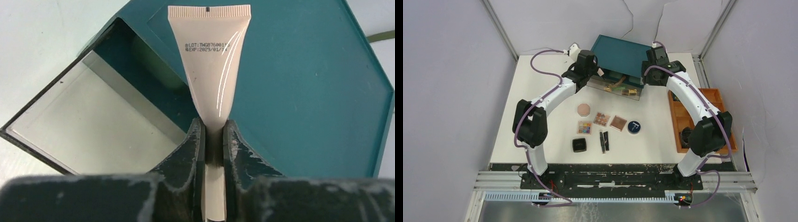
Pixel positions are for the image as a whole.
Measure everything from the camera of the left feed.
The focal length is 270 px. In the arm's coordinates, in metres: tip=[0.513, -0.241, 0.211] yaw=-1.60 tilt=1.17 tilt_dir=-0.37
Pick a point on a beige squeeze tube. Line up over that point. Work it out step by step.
Beige squeeze tube: at (212, 61)
Spot straight below the gripper: (111, 131)
Gap right in the picture ≈ -0.020 m, ignoring height (the point only appears right of the landing spot because of the viewpoint)
Gap up in the picture ≈ 0.028 m
Picture right, in the arm's axes = (cos(yaw), sin(yaw)) = (cos(-1.60), sin(-1.60)) = (-0.029, -1.000)
Picture up, in the arm's axes = (-sin(yaw), cos(yaw)) = (1.000, -0.029)
Move = gap right × picture right + gap up × picture up = -0.020 × (-0.029, -1.000) + 0.028 × (1.000, -0.029) = (0.029, 0.019) m
Goal = tip + move = (0.513, -0.241) + (0.029, 0.019) = (0.542, -0.222) m
Distance to move = √(0.029² + 0.019²) = 0.035 m
Already lined up (within 0.02 m)? 0.035 ≥ 0.02, so no
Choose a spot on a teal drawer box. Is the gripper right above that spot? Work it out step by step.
Teal drawer box: at (311, 79)
Spot straight below the gripper: (111, 131)
Gap right in the picture ≈ 0.141 m
Gap up in the picture ≈ 0.049 m
Picture right, in the arm's axes = (cos(yaw), sin(yaw)) = (cos(-1.60), sin(-1.60)) = (-0.029, -1.000)
Picture up, in the arm's axes = (-sin(yaw), cos(yaw)) = (1.000, -0.029)
Move = gap right × picture right + gap up × picture up = 0.141 × (-0.029, -1.000) + 0.049 × (1.000, -0.029) = (0.045, -0.142) m
Goal = tip + move = (0.513, -0.241) + (0.045, -0.142) = (0.558, -0.383) m
Distance to move = √(0.045² + (-0.142)²) = 0.149 m
Lined up (within 0.02 m)? 0.149 ≥ 0.02, so no
